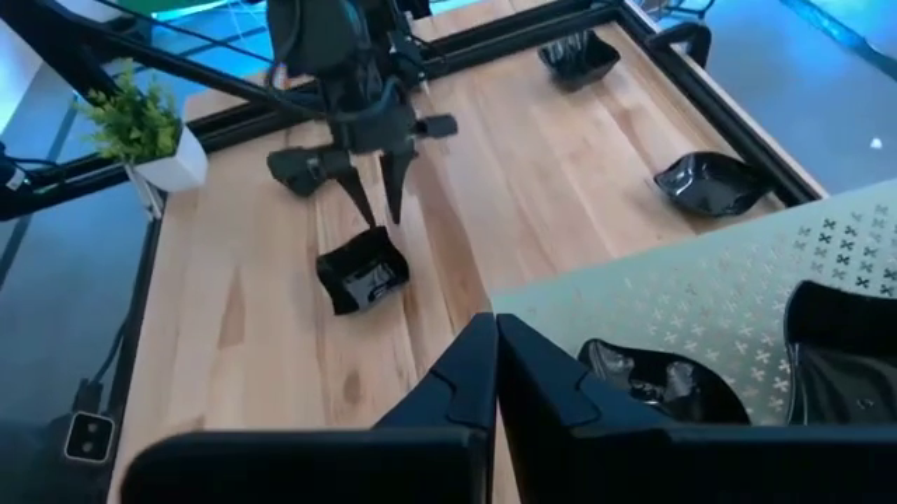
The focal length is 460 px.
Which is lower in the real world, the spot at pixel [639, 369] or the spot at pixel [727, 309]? The spot at pixel [727, 309].
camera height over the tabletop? Roughly 41.4 centimeters.
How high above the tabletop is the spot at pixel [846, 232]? Roughly 15.5 centimeters.
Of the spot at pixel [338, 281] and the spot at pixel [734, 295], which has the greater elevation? The spot at pixel [734, 295].
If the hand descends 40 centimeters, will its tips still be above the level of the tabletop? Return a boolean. False.
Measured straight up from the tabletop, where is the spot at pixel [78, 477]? Roughly 2.4 centimeters.
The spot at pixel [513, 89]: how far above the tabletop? Roughly 0.0 centimeters.
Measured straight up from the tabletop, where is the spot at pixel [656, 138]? Roughly 0.0 centimeters.
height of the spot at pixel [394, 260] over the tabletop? Roughly 2.2 centimeters.
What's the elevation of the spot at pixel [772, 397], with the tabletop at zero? Roughly 15.6 centimeters.
